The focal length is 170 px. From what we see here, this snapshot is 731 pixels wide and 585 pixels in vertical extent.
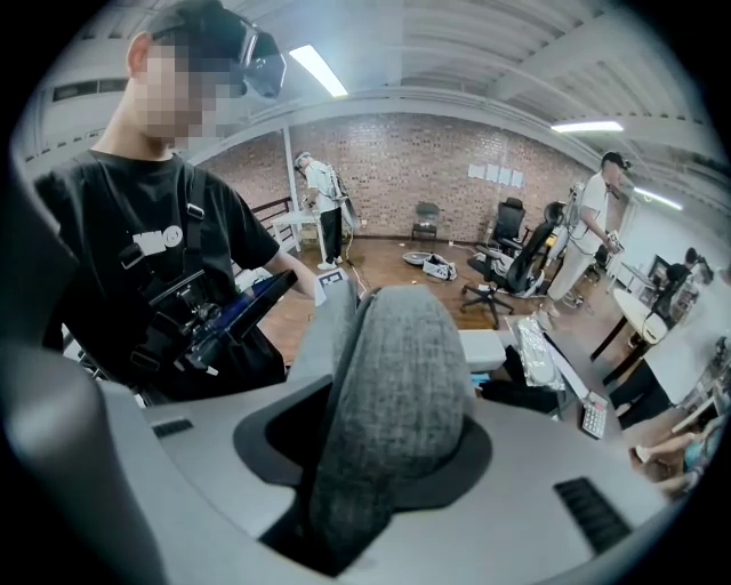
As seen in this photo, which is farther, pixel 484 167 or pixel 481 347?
pixel 484 167

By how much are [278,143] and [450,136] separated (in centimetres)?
303.8

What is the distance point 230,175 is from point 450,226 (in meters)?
4.779

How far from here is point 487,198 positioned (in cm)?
254.1

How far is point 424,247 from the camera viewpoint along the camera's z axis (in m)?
2.956

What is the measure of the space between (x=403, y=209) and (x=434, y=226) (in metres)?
0.635

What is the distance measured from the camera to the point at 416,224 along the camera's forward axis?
2926 millimetres

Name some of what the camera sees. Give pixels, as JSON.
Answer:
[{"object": "bag", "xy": [533, 355]}]

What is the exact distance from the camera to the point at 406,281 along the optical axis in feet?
7.074

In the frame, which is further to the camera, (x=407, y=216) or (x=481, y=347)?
(x=407, y=216)

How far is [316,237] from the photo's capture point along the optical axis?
3.168m

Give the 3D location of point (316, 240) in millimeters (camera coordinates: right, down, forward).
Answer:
(-880, -919, 3206)

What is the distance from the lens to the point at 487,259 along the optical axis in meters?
1.335

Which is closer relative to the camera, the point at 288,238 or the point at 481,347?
the point at 481,347

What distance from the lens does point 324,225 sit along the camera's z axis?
2.080 meters

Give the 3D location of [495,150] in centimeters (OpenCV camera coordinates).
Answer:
(225.1, -234.6, 202.7)

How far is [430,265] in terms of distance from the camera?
2201 millimetres

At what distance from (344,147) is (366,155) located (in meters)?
0.403
